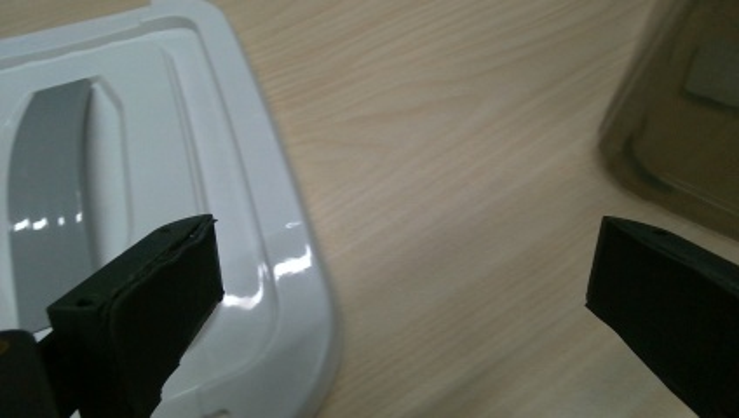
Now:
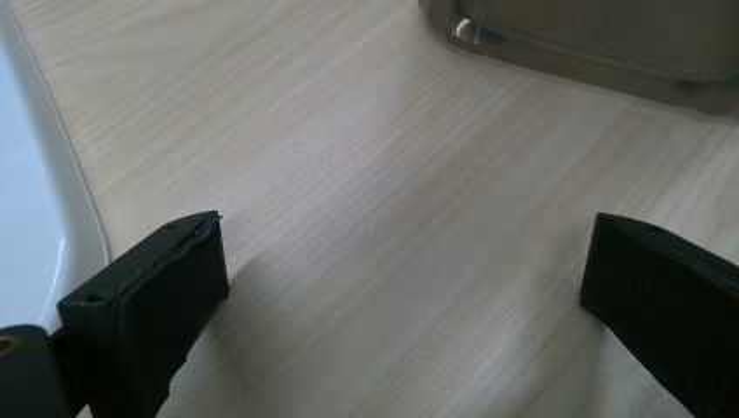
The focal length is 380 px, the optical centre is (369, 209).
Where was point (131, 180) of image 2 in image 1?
[354, 255]
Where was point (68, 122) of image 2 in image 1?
[306, 195]
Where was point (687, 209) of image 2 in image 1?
out of view
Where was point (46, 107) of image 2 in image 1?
[289, 178]
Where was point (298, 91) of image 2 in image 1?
[488, 203]
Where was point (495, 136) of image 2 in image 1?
hidden
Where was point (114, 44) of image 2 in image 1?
[339, 133]
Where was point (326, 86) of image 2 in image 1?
[512, 203]
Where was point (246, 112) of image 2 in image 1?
[445, 214]
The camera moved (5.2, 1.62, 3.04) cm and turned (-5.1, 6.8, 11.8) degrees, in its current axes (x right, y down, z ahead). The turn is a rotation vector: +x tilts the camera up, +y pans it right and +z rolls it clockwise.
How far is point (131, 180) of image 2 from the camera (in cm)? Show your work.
Match in image 1: (354, 255)
Lens distortion: small
With the camera's turn undone = (354, 255) rotated by (5.1, -6.8, -11.8) degrees = (315, 228)
Disparity in x = 315 - 131 = 184 px
Pixels from centre = 315 - 369 = -54 px
Depth = (focal length * move right - pixels from centre * move ahead) / disparity = (380 * 5.2 - (-54) * 3.04) / 184 = (1976 - (-164.16)) / 184 = 2140.16 / 184 = 11.6 cm
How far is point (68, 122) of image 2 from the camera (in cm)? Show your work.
Match in image 1: (306, 195)
Lens distortion: small
With the camera's turn undone = (306, 195) rotated by (5.1, -6.8, -11.8) degrees = (253, 179)
Disparity in x = 253 - 68 = 185 px
Pixels from centre = 253 - 369 = -116 px
Depth = (focal length * move right - pixels from centre * move ahead) / disparity = (380 * 5.2 - (-116) * 3.04) / 185 = (1976 - (-352.64)) / 185 = 2328.64 / 185 = 12.6 cm
